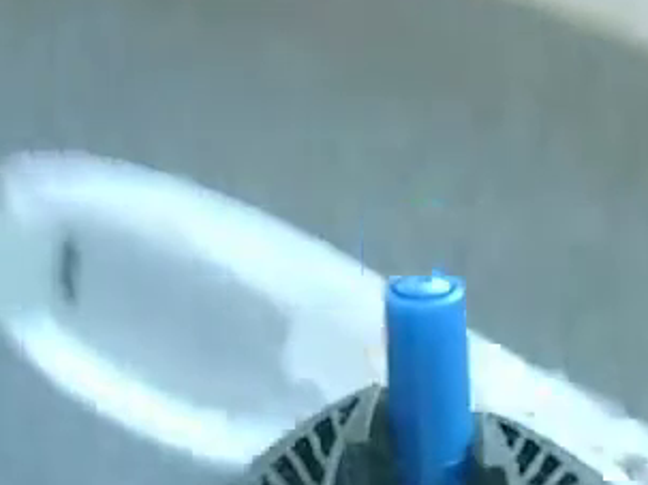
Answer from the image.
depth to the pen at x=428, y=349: 11.9 cm
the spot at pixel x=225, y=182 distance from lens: 51.3 cm
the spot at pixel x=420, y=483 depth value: 12.4 cm
